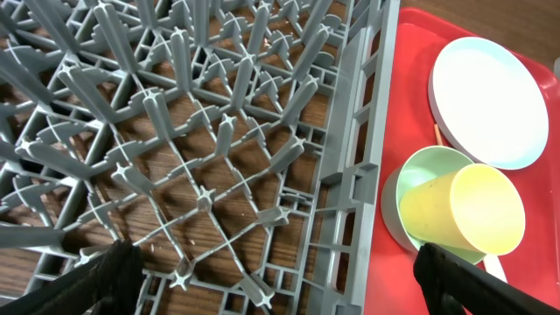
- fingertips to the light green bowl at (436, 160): 276 millimetres
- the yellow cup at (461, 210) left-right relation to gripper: right
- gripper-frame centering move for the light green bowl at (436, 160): right 170 millimetres, down 67 millimetres
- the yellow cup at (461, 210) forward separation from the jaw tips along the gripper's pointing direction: 119 millimetres
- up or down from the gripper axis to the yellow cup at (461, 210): down
